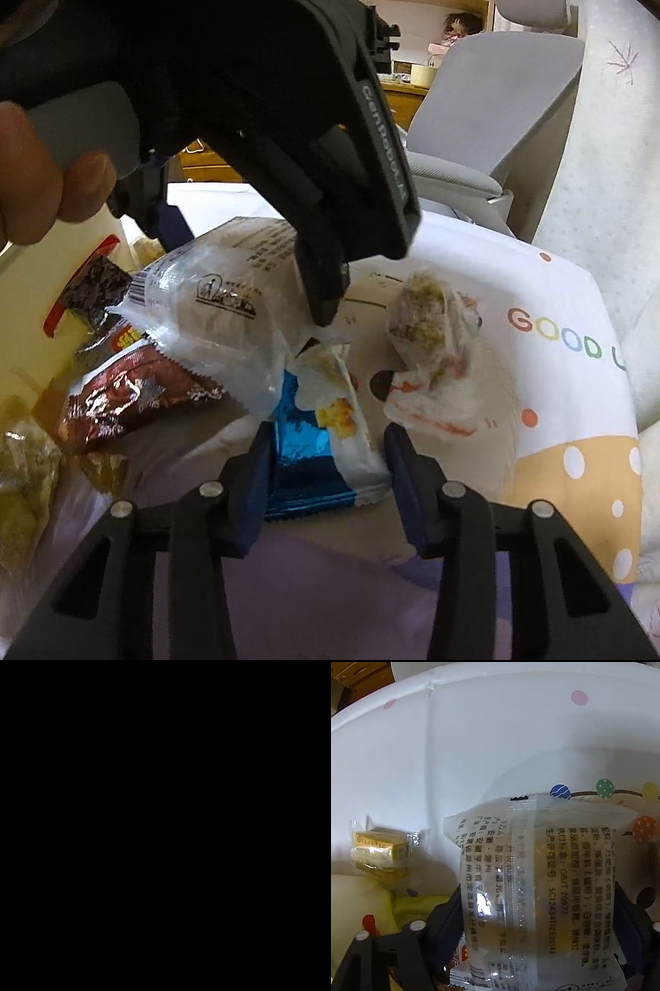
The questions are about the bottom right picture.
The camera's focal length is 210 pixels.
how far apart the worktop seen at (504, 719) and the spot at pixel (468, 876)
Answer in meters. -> 0.097 meters
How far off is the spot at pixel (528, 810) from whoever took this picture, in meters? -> 0.105 meters
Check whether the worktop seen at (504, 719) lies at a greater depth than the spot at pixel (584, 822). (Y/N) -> Y
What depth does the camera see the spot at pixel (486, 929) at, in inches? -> 3.3 inches
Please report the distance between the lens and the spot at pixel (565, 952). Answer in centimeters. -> 7.4 centimeters
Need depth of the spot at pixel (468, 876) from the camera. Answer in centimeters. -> 8.9 centimeters
